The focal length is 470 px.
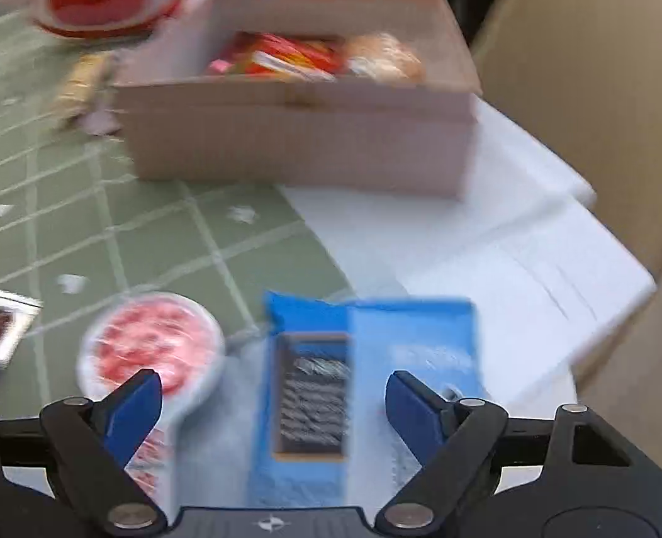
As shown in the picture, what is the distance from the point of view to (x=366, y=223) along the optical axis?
240mm

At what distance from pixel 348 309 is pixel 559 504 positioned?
139 millimetres

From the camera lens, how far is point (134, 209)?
0.815ft

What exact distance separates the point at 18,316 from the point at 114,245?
0.214ft

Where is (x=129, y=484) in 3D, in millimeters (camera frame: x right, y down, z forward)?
(-29, 33, 60)

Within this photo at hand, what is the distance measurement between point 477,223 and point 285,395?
5.53 inches

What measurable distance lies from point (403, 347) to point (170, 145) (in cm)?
16.8

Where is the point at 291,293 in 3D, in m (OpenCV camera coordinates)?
(-0.018, 0.011, 0.210)

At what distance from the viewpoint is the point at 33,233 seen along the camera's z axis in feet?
0.783

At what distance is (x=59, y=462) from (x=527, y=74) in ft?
2.187

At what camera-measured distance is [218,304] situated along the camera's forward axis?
8.09 inches

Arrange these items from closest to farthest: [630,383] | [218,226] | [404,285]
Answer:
[404,285] → [218,226] → [630,383]

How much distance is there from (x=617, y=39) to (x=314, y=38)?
1.254 ft

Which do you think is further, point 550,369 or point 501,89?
point 501,89

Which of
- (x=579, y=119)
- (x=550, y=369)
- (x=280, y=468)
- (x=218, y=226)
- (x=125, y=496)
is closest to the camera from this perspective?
(x=125, y=496)

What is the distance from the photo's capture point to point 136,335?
179 mm

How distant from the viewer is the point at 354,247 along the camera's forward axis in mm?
229

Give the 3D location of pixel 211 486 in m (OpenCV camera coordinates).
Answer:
(-0.042, 0.079, 0.154)

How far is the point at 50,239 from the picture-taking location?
23.5 cm

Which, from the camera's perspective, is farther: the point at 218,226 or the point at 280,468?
the point at 218,226

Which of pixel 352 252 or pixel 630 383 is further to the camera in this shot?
pixel 630 383

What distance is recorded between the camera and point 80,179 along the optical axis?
0.271 metres

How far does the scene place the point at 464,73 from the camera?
23.6 centimetres
